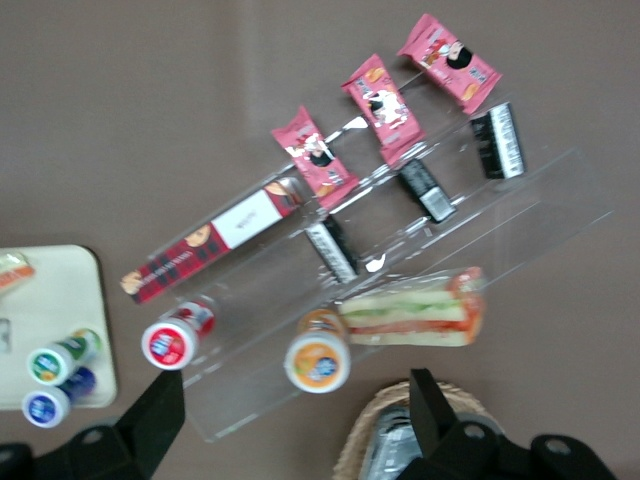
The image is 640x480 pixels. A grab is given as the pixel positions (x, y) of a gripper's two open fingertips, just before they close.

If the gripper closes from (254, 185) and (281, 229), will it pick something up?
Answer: No

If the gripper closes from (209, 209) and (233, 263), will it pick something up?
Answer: Yes

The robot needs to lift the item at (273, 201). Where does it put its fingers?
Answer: [[199, 220], [226, 263]]

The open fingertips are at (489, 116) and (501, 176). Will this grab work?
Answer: No

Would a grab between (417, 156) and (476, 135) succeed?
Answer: No

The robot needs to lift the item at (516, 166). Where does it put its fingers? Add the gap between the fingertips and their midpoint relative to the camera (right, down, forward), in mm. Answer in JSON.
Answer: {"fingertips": [[465, 156], [525, 136]], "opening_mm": 67, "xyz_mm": [188, -104, 422]}

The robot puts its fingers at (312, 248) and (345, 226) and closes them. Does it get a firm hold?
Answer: Yes

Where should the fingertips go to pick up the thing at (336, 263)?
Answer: [[314, 257], [353, 235]]

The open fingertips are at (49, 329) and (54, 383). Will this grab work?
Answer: No

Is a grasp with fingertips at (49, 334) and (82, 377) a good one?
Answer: Yes

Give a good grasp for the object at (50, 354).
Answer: [[48, 335], [78, 379]]

